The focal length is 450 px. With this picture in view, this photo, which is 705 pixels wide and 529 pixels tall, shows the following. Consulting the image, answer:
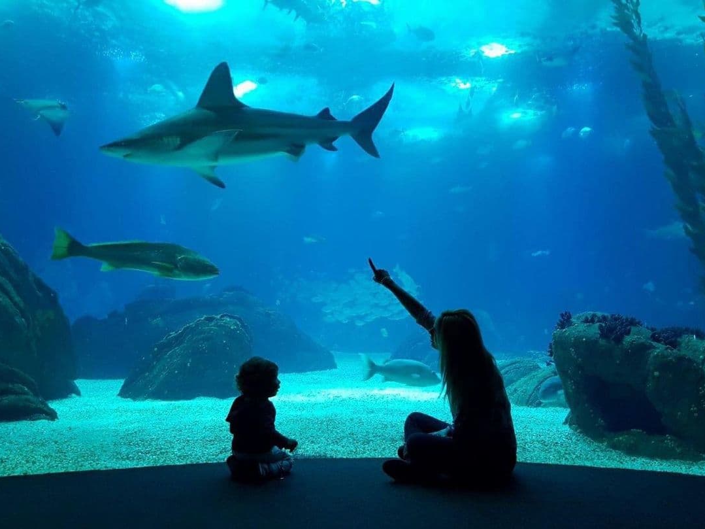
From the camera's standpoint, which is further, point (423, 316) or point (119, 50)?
point (119, 50)

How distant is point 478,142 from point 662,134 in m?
18.7

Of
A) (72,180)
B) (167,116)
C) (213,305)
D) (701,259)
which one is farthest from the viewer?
(72,180)

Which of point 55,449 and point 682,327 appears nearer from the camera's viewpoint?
point 55,449

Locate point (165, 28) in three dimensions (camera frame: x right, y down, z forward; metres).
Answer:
(-9.10, -11.50, 22.10)

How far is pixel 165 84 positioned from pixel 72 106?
9207 millimetres

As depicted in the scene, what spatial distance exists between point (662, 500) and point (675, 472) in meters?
1.29

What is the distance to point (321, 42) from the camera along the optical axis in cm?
2277

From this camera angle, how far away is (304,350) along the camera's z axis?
18.9 m

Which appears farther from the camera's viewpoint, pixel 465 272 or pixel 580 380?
pixel 465 272

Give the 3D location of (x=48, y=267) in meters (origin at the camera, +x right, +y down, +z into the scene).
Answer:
(-25.60, 0.27, 38.50)

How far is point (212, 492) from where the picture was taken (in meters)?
3.02

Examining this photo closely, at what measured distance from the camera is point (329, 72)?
2553 centimetres

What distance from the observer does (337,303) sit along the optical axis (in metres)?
33.6

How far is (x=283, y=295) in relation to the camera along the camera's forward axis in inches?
1557

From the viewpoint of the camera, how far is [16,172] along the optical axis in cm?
3394

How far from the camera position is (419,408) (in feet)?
26.5

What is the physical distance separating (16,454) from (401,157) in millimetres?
36193

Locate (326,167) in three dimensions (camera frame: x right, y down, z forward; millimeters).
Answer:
(-2323, -8655, 40172)

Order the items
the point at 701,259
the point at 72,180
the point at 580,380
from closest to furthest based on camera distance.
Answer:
the point at 580,380 < the point at 701,259 < the point at 72,180

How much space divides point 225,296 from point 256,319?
5.88 ft

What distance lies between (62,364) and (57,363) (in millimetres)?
185

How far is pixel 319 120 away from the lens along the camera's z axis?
492 cm
